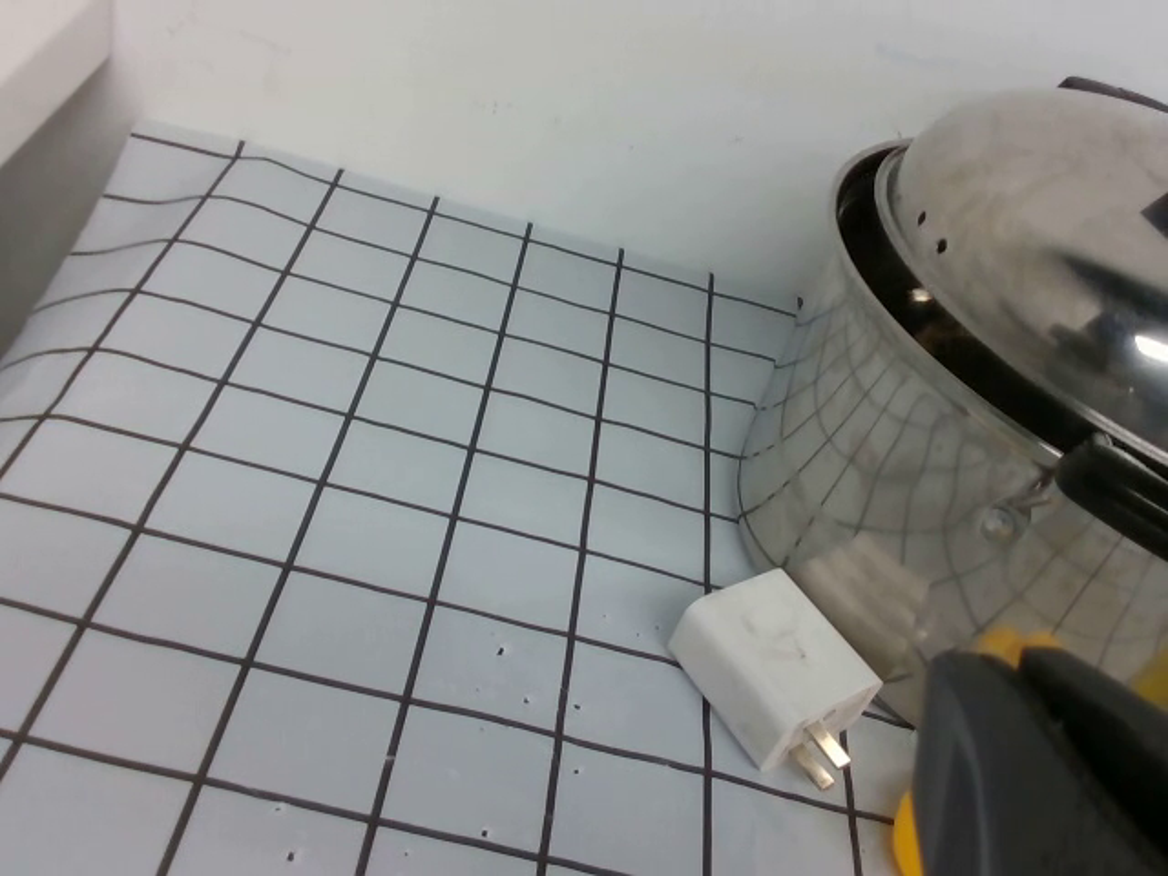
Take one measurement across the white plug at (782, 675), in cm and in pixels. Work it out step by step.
Actual size ≈ 5.0 cm
Endpoints: (726, 725), (834, 630)
Apparent size = sqrt((834 - 726)^2 + (725 - 630)^2) = 144 px
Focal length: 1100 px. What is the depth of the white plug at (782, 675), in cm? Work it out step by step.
Distance from the camera = focal length * actual size / apparent size = 1100 * 5.0 / 144 = 38.2 cm
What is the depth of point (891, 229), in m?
0.36
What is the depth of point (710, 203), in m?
0.58
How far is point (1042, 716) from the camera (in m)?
0.10
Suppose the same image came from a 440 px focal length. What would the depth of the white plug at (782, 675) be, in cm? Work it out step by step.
Distance from the camera = focal length * actual size / apparent size = 440 * 5.0 / 144 = 15.3 cm
